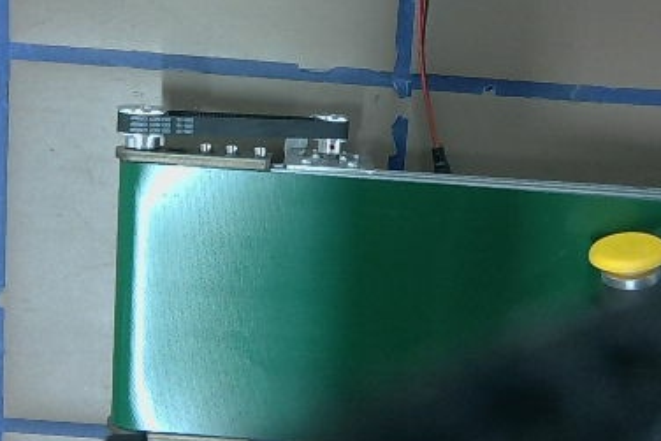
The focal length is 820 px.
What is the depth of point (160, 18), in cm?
48.3
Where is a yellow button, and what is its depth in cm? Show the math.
Location: (623, 255)
Opposite edges: (629, 232), (629, 276)
Size in pixels = 276 - 232 = 44 px
Physical size ≈ 2.3 cm
Depth = focal length · physical size / size in pixels = 820 · 2.3 / 44 = 42.9 cm
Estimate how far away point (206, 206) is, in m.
0.428
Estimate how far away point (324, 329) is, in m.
0.437
